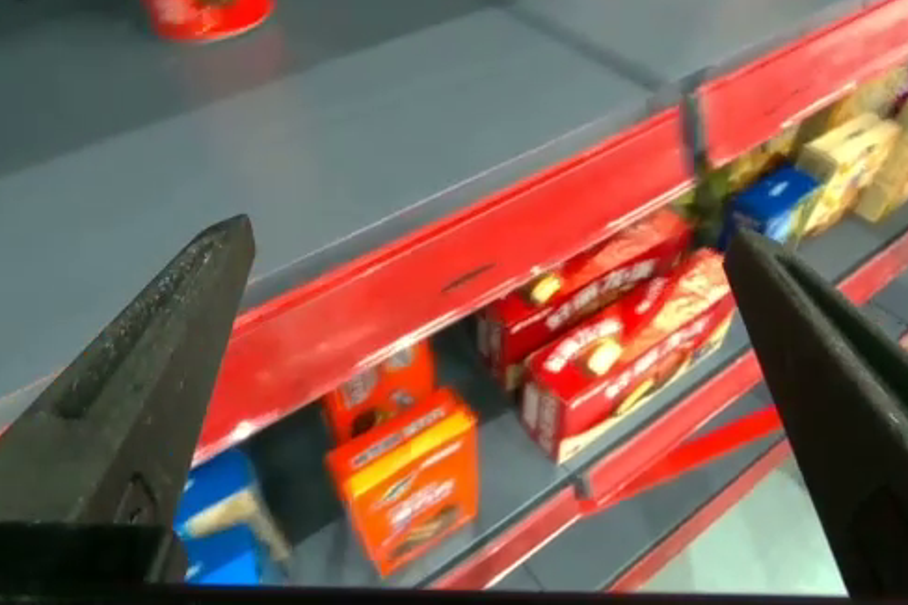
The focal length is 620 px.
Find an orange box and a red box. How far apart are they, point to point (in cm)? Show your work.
Orange box: pixel (400, 468), depth ≈ 41.9 cm
Red box: pixel (603, 369), depth ≈ 52.7 cm
Offset across the image ≈ 17.5 cm
Depth offset = 52.7 - 41.9 = 10.8 cm
Straight-line distance = √(offset across the image² + depth offset²) = √(17.5² + 10.8²) = 20.6 cm
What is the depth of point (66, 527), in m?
0.066
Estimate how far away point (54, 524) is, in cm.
6.6
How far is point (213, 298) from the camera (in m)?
0.107
